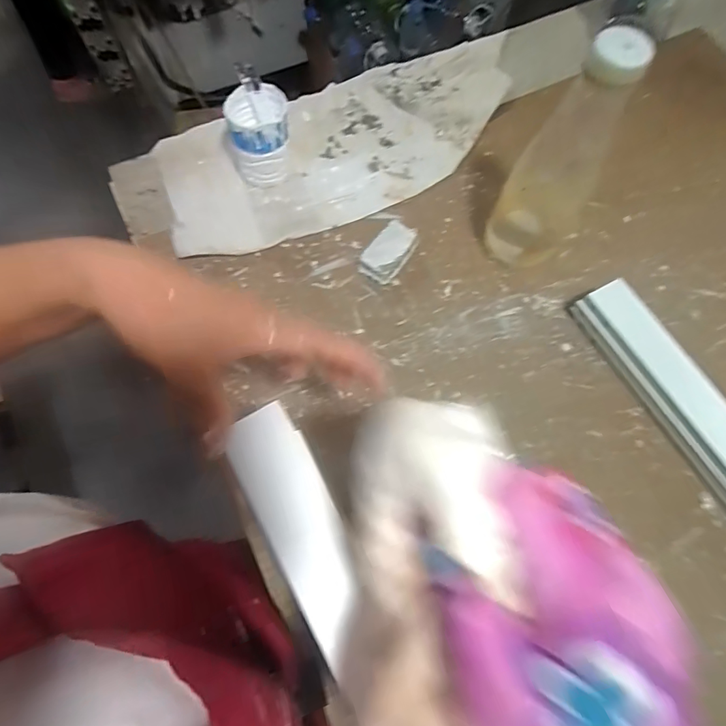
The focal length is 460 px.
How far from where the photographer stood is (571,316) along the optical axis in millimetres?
486

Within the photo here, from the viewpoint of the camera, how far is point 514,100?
1.971ft

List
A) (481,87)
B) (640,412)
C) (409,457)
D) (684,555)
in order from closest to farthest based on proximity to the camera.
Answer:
(409,457), (684,555), (640,412), (481,87)

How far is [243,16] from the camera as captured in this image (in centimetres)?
130.4

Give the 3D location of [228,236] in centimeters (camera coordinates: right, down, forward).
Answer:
(-15.2, -14.3, 51.5)

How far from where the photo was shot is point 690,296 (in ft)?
1.65

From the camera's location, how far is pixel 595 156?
36.1cm

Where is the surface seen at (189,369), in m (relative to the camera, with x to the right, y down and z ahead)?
(-0.089, 0.004, 0.233)

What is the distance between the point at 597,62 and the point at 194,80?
1.44 metres

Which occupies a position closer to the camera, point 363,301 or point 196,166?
point 363,301

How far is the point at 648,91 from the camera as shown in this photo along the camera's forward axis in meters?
0.60

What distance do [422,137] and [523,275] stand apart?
0.22 metres

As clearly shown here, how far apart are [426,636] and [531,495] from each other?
0.07m

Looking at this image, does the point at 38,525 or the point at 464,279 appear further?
the point at 464,279

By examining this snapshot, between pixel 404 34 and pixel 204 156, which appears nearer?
pixel 204 156

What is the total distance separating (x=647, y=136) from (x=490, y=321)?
336 millimetres

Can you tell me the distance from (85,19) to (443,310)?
1.02m

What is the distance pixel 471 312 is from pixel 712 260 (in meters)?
0.29

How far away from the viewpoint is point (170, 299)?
0.23 m

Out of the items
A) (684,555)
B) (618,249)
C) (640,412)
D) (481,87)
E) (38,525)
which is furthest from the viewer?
(481,87)

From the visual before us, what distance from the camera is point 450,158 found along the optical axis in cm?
55.9

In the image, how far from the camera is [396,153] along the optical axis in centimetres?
56.4

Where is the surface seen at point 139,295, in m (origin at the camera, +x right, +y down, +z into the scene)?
(-0.114, -0.034, 0.232)
